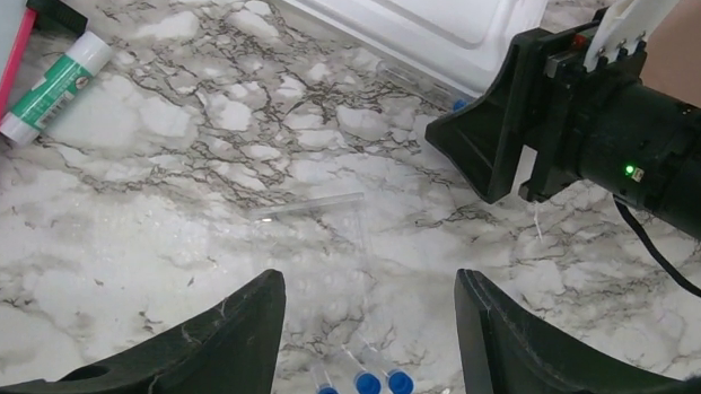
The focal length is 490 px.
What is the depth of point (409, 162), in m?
0.370
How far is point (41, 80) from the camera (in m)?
0.294
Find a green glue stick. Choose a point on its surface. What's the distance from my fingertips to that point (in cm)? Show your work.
Where the fingertips would meet: pixel (372, 281), depth ~ 14.9 cm
Green glue stick: pixel (80, 63), depth ~ 30.0 cm
Forward = object depth - fingertip depth = 30.0 - 14.9 = 15.1 cm
Right of the fingertips ~ -18.8 cm
Down from the fingertips ~ -11.5 cm
Distance = sqrt(forward**2 + right**2 + down**2) = sqrt(15.1**2 + (-18.8)**2 + (-11.5)**2) = 26.7 cm
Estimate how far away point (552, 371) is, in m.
0.073
